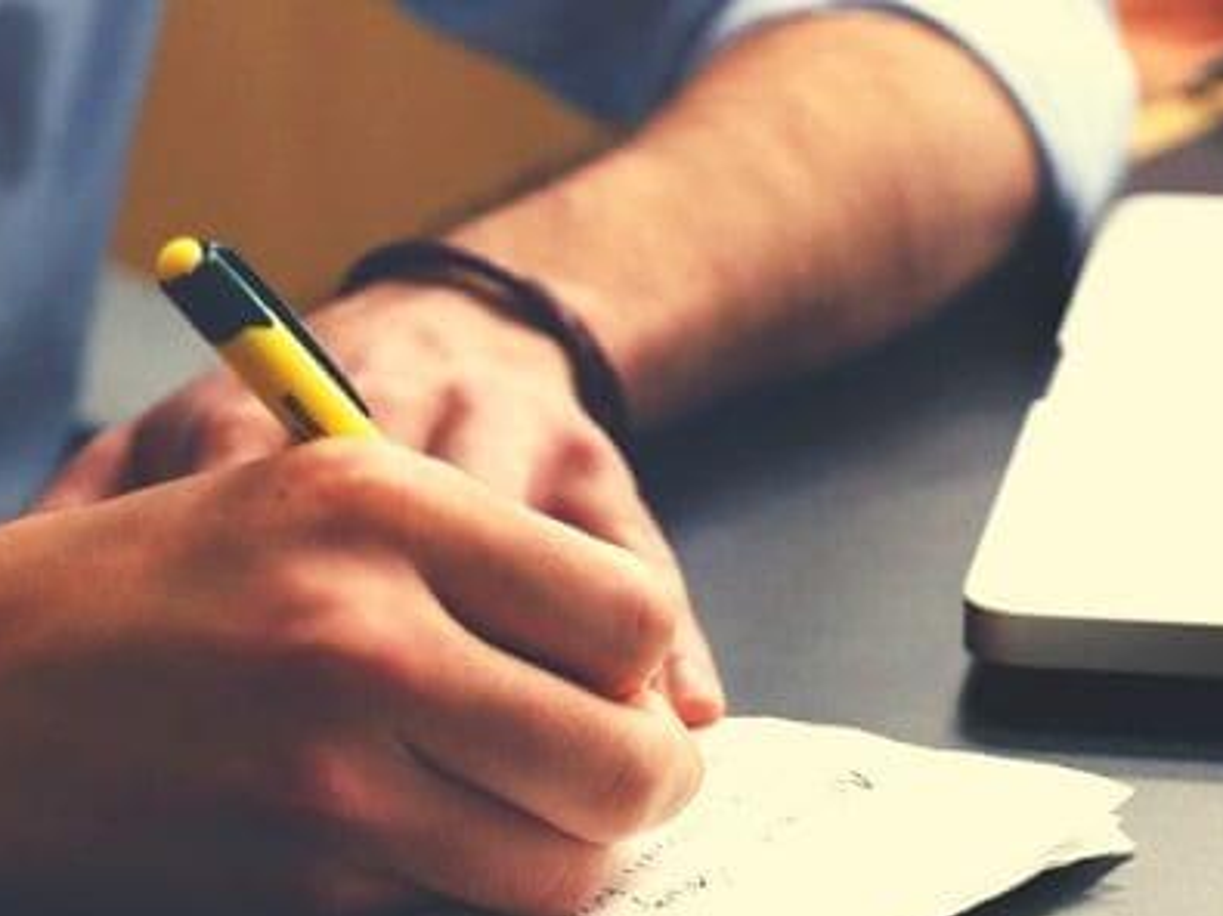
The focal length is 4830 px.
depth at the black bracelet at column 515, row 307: 1042mm
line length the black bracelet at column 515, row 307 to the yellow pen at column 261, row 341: 231mm
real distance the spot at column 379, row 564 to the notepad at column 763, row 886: 85mm
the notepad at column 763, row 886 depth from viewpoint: 801mm
